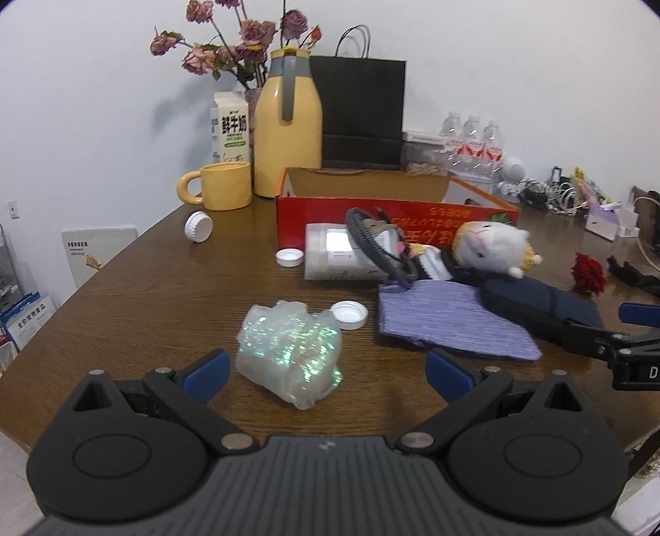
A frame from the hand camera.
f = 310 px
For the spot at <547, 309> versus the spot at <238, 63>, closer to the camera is the spot at <547, 309>.
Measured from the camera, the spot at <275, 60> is 19.1 inches away.
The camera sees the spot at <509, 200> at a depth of 29.7 inches.
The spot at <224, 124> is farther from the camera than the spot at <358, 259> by 12.8 inches.
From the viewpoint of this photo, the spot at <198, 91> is 27.6 inches away.
